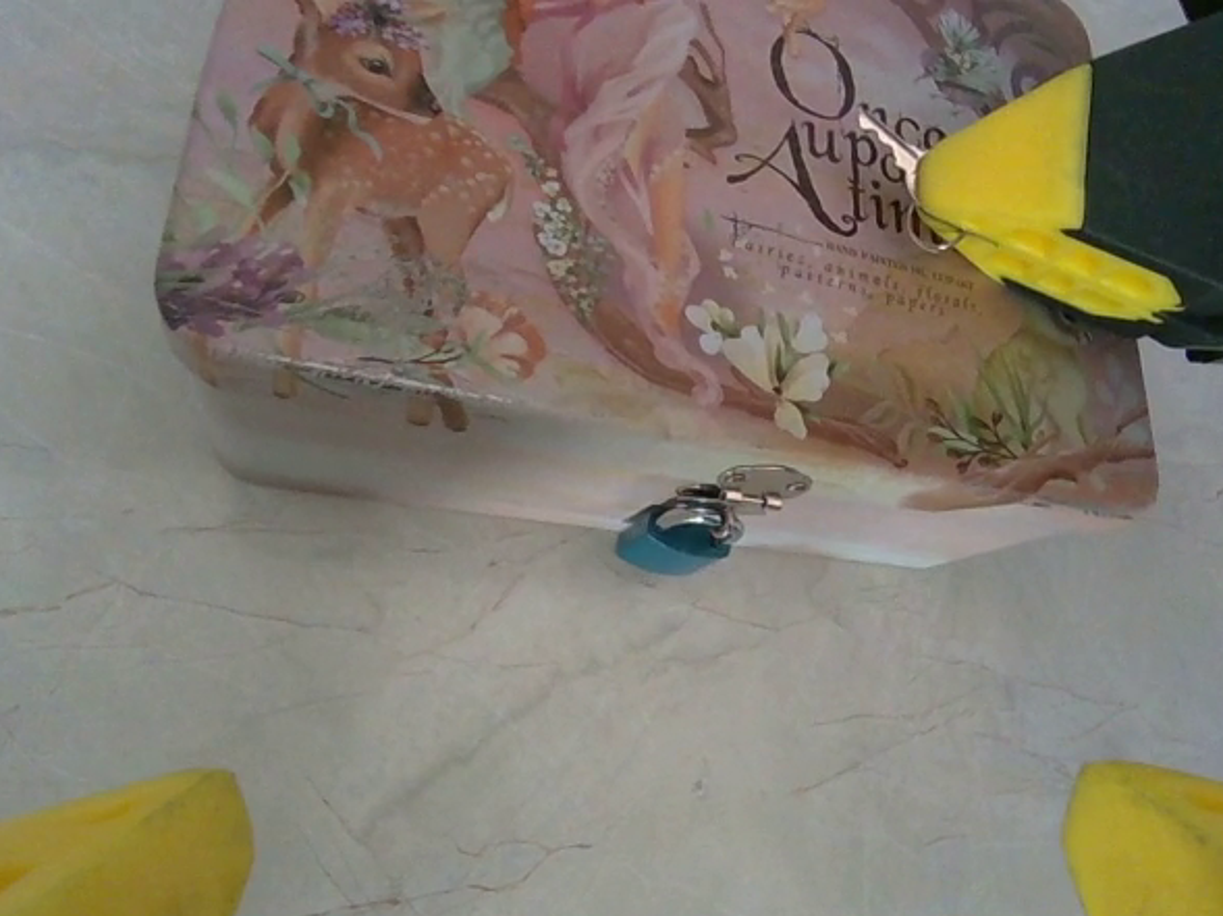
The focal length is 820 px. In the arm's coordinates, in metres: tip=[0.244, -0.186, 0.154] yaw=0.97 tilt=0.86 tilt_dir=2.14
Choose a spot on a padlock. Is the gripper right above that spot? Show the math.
Padlock: at (673, 541)
Where the gripper would land: (434, 790)
Gap right in the image ≈ 0.047 m
Gap up in the image ≈ 0.059 m
Image right, in the arm's axes = (cos(yaw), sin(yaw)) = (cos(0.97), sin(0.97)) = (0.565, 0.825)
Image up, in the arm's axes = (-sin(yaw), cos(yaw)) = (-0.825, 0.565)
Move = gap right × image right + gap up × image up = 0.047 × (0.565, 0.825) + 0.059 × (-0.825, 0.565) = (-0.022, 0.072) m
New position = tip + move = (0.244, -0.186) + (-0.022, 0.072) = (0.222, -0.114) m
Length of the move = √((-0.022)² + 0.072²) = 0.075 m
Lined up (within 0.02 m)? 0.075 ≥ 0.02, so no
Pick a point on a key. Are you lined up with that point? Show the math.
Key: at (898, 148)
Where the gripper would land: (434, 790)
Gap right in the image ≈ 0.093 m
Gap up in the image ≈ 0.160 m
Image right, in the arm's axes = (cos(yaw), sin(yaw)) = (cos(0.97), sin(0.97)) = (0.565, 0.825)
Image up, in the arm's axes = (-sin(yaw), cos(yaw)) = (-0.825, 0.565)
Move = gap right × image right + gap up × image up = 0.093 × (0.565, 0.825) + 0.160 × (-0.825, 0.565) = (-0.079, 0.167) m
New position = tip + move = (0.244, -0.186) + (-0.079, 0.167) = (0.165, -0.019) m
Length of the move = √((-0.079)² + 0.167²) = 0.185 m
Lined up (within 0.02 m)? 0.185 ≥ 0.02, so no
